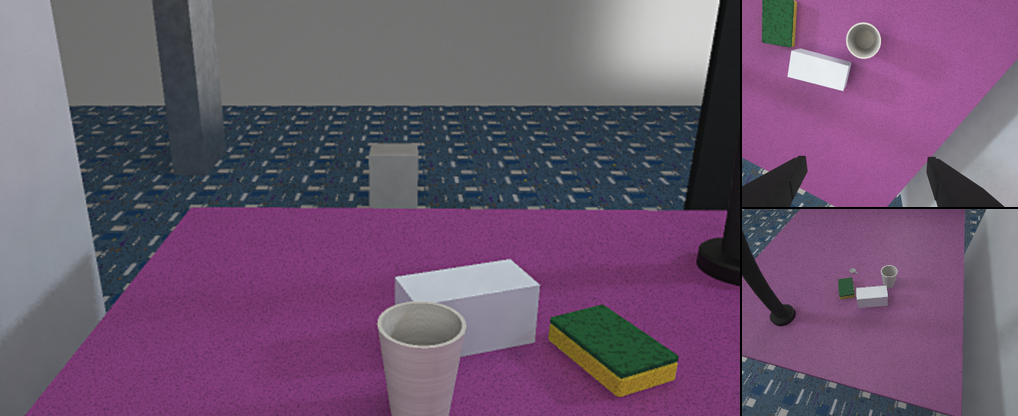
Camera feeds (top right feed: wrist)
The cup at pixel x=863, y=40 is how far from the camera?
49 cm
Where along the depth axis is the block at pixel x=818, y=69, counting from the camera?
45 cm
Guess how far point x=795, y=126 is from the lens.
56 cm
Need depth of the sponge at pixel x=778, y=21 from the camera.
46 cm
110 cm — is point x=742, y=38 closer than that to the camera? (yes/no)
yes
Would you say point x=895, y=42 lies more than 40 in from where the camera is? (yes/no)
no
